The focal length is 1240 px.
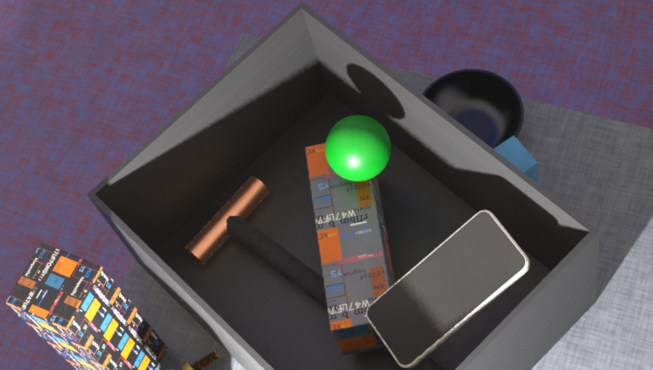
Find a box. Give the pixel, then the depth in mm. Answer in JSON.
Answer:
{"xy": [84, 314], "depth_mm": 1139}

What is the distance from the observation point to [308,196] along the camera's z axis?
138.0 centimetres

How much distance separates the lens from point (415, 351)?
3.804ft

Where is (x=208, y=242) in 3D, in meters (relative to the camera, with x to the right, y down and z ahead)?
(-0.129, 0.062, 1.348)

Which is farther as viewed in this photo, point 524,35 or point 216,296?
point 524,35

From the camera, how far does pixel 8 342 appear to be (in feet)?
7.033

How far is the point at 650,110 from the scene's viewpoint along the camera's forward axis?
213.6 centimetres

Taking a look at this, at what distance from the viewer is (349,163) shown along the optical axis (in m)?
1.227

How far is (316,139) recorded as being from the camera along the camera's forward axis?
4.632 feet

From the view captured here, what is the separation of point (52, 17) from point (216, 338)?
4.381ft

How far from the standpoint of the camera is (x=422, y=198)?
53.33 inches

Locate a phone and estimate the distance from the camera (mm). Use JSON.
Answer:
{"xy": [447, 288], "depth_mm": 1164}

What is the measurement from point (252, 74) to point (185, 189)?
149 millimetres

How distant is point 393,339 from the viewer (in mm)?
1174

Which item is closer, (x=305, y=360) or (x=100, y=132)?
(x=305, y=360)

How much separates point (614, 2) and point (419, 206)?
1.053 m

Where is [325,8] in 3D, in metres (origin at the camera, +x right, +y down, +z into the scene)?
(-0.002, -0.335, 2.354)

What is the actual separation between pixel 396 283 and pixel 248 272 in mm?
221

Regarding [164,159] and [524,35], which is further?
[524,35]
